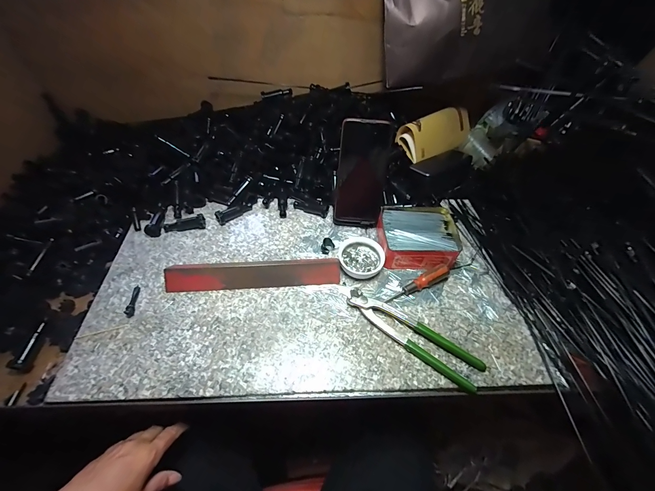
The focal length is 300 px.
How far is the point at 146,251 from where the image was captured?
1.655 feet

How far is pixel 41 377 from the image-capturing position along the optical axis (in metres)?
0.399

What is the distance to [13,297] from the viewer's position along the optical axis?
0.444 metres

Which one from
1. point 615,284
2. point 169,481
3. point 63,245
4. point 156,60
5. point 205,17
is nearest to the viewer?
point 169,481

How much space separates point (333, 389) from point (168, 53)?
77.3 cm

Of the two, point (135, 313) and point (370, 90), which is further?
point (370, 90)

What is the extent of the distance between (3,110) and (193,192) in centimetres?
52.9

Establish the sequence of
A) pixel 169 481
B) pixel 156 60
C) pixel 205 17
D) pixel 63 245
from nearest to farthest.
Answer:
pixel 169 481 → pixel 63 245 → pixel 205 17 → pixel 156 60

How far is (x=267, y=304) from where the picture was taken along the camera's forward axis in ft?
1.466

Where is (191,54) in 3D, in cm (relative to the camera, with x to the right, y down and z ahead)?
(-31.2, -43.8, 68.6)

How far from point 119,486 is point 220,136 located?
548mm

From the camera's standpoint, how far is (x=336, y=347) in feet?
1.345

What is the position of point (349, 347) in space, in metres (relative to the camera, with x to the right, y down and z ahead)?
(0.030, 0.140, 0.411)

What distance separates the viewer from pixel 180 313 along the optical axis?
17.14 inches

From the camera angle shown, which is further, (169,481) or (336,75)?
(336,75)

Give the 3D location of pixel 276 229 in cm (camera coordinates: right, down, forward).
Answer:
(-9.3, -2.9, 54.4)

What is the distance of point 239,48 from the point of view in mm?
671

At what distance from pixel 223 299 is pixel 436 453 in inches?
30.17

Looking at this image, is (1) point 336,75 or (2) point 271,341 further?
(1) point 336,75

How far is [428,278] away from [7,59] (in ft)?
3.070

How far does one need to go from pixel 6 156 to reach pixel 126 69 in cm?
36.5

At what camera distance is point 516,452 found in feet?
2.334

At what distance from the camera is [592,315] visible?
1.388 ft
